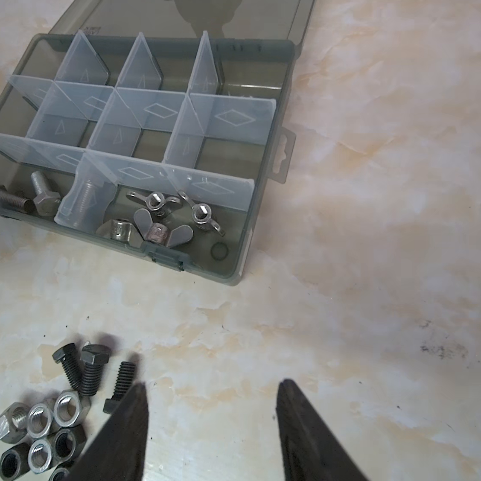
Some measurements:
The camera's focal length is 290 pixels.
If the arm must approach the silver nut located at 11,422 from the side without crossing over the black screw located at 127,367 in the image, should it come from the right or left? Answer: left
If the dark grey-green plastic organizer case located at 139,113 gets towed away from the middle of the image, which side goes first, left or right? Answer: left
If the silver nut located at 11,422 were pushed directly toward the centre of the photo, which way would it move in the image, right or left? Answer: right
